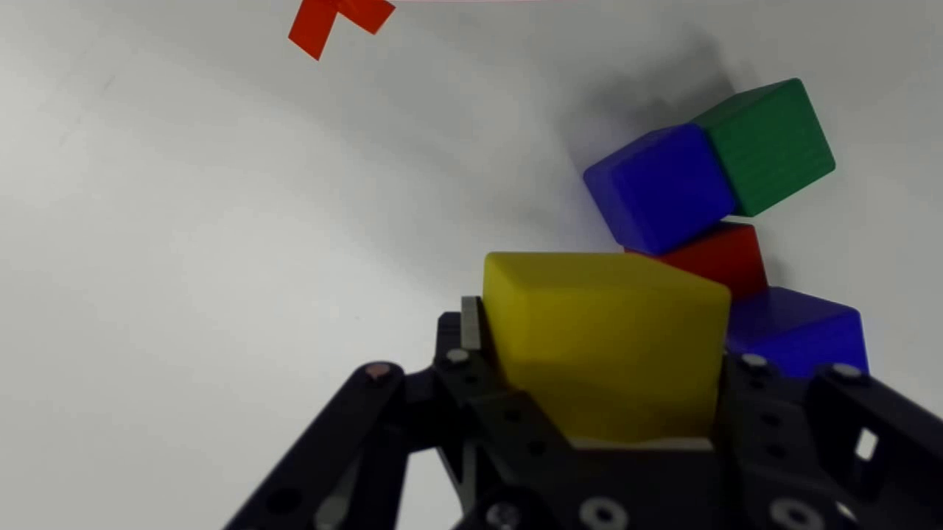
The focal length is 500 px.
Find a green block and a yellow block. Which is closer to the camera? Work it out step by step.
Green block: at (761, 127), depth ≈ 24.0 cm
Yellow block: at (607, 321), depth ≈ 11.5 cm
Compare the depths: 11.5 < 24.0
Closer to the camera: yellow block
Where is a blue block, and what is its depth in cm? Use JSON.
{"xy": [659, 190], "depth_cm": 24.1}
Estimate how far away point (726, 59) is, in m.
0.28
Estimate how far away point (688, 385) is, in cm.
11.9
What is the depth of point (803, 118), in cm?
24.1
